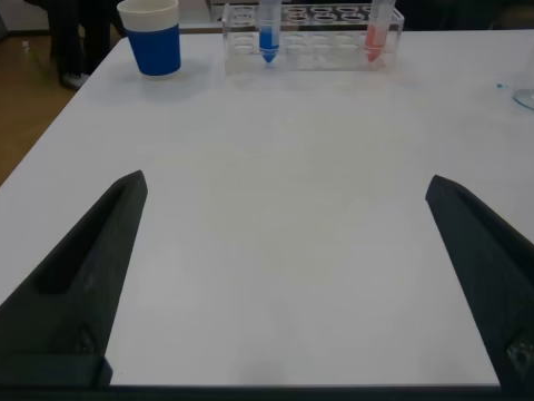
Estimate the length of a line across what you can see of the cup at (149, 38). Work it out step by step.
True size ~ 6.2 cm
Endpoints: (129, 39), (178, 37)
Apparent size = sqrt((178 - 129)**2 + (39 - 37)**2) = 49 px
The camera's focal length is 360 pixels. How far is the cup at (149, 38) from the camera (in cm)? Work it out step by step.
Distance from the camera = focal length * true size / apparent size = 360 * 6.2 / 49 = 45.6 cm
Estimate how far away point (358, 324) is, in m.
0.23
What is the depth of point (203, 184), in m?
0.34
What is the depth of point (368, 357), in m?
0.22
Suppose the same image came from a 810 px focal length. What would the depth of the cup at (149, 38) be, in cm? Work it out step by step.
Distance from the camera = focal length * true size / apparent size = 810 * 6.2 / 49 = 102.5 cm
